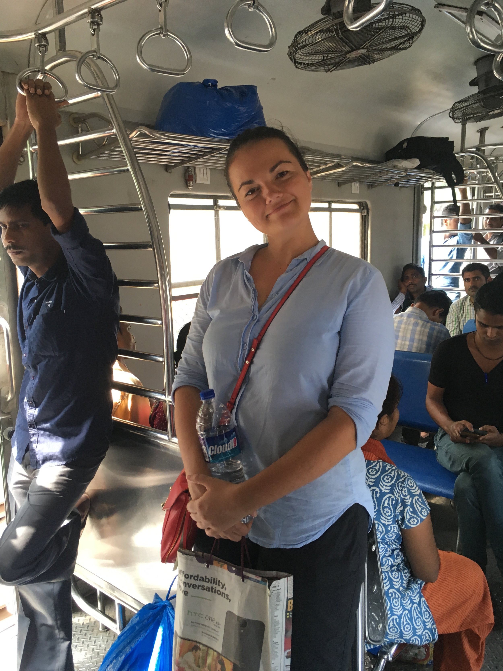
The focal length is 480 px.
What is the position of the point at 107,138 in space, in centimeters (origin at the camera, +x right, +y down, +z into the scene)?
(-77, -105, 257)

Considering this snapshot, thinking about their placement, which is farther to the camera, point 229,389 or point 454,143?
point 454,143

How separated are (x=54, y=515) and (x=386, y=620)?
1.17 m

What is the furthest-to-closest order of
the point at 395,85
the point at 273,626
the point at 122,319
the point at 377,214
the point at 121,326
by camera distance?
the point at 377,214 > the point at 395,85 > the point at 121,326 > the point at 122,319 > the point at 273,626

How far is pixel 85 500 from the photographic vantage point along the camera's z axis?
2113 mm

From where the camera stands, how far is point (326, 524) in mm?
1080

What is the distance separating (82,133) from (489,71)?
3781 millimetres

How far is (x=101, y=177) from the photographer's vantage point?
2840mm

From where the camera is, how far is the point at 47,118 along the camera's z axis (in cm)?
151

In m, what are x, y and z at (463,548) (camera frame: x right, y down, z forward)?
(1.01, 1.02, 2.29)

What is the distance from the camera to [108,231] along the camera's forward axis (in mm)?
2955

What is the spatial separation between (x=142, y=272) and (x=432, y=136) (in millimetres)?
4518

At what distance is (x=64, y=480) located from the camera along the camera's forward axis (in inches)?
69.2

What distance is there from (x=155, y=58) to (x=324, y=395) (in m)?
2.78

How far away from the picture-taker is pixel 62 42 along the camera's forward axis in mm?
1601

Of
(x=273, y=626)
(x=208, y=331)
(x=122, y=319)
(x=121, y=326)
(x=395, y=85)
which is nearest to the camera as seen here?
(x=273, y=626)

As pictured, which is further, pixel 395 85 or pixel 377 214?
pixel 377 214

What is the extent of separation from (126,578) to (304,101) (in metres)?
3.86

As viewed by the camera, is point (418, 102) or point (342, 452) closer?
point (342, 452)

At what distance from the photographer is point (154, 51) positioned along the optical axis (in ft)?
9.64

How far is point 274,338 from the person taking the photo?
3.55ft

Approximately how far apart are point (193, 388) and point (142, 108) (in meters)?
2.42

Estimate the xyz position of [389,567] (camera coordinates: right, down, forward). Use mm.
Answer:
(399, 670, 1383)
